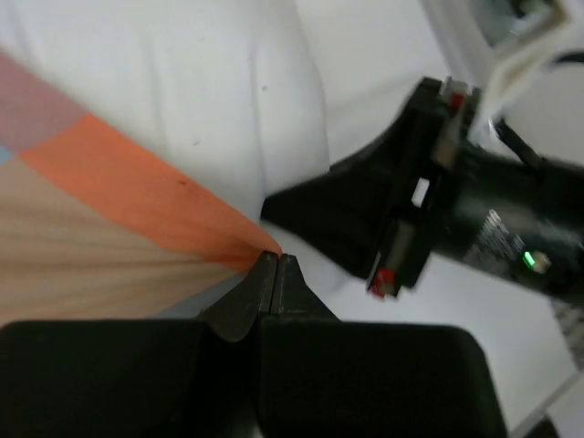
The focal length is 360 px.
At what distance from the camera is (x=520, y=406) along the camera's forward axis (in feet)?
1.632

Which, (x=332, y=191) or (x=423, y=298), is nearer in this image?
(x=332, y=191)

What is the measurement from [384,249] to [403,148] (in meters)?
0.050

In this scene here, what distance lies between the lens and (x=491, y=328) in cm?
49.4

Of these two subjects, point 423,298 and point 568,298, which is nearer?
point 568,298

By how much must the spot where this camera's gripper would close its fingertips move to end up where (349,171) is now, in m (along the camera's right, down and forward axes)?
(0.036, -0.043, 0.036)

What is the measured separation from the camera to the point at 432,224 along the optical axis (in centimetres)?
15.7

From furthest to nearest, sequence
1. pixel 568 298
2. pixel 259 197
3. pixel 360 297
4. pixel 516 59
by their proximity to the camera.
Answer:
pixel 360 297 > pixel 259 197 > pixel 568 298 > pixel 516 59

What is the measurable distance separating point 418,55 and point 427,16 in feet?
0.213

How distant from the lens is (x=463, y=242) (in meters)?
0.160

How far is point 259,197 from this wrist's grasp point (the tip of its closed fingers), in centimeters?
8.6

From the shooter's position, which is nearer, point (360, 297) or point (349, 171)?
point (349, 171)

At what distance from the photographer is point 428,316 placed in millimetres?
465

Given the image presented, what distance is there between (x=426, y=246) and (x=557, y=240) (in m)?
0.051

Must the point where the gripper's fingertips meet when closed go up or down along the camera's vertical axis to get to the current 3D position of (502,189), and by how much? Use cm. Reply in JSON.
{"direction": "up", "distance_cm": 3.1}

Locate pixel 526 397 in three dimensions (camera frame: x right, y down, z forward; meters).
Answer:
(0.331, 0.248, 0.502)

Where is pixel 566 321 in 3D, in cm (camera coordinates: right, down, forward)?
(42.2, 15.3, 54.6)

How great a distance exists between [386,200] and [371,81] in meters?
0.345

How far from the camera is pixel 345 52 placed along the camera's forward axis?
18.18 inches

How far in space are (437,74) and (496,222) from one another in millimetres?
429

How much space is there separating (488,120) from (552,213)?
48mm

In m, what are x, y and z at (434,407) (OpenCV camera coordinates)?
(0.012, 0.016, 0.030)

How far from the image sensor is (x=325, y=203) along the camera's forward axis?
205 millimetres

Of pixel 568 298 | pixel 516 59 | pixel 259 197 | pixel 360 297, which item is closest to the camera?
pixel 516 59

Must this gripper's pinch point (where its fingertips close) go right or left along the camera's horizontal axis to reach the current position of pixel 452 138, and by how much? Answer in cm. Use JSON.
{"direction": "right", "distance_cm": 6.7}

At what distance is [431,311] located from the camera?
0.466 m

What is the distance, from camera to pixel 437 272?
0.475m
